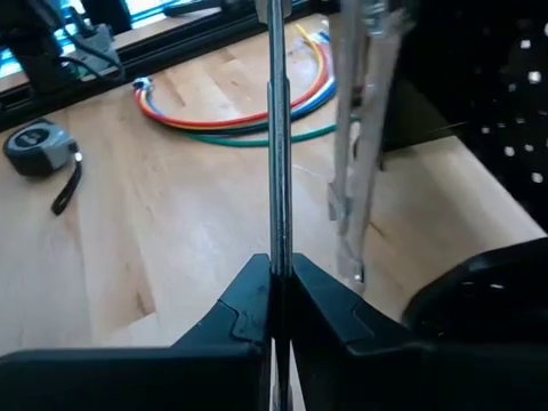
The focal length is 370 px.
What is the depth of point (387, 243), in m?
0.241
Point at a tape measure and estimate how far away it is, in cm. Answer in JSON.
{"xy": [40, 147], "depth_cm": 34.9}
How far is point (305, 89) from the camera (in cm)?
38.4
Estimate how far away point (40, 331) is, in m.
0.247
